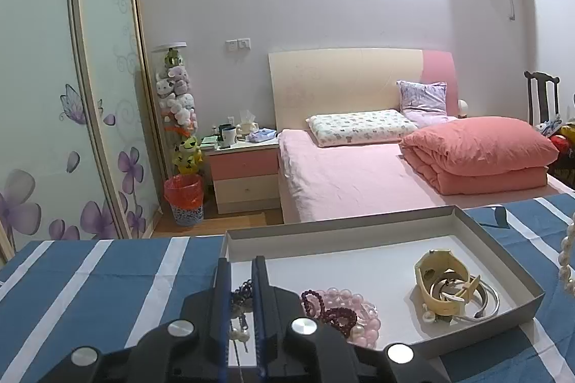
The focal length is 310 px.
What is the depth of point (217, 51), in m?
2.02
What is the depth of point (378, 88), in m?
1.98
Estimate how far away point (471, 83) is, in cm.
194.8
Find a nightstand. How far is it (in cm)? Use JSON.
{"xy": [243, 170], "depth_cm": 197.8}
